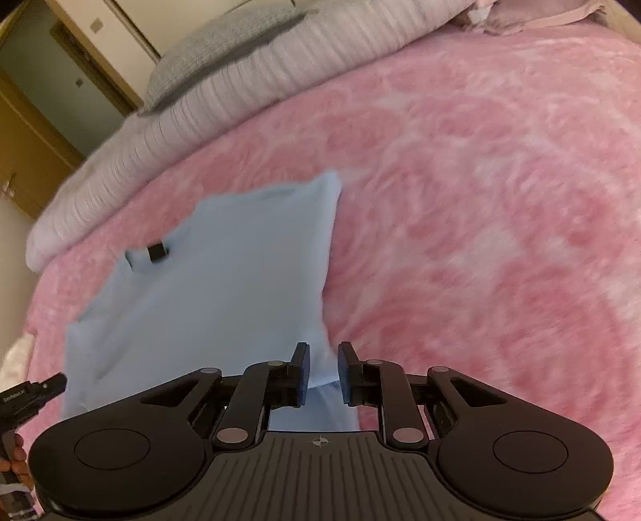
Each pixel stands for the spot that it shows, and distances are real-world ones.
Q: What's the spatial distance between pixel x=261, y=326 and pixel x=447, y=44?
A: 53.7 centimetres
Q: What's the spatial distance between pixel x=113, y=218 and pixel x=269, y=128?
A: 44.1 centimetres
Q: What's the spatial distance between pixel x=143, y=223 and pixel x=224, y=290?
A: 31.1 centimetres
Q: At what distance from the camera does pixel x=269, y=128 appear?
A: 42.0 centimetres
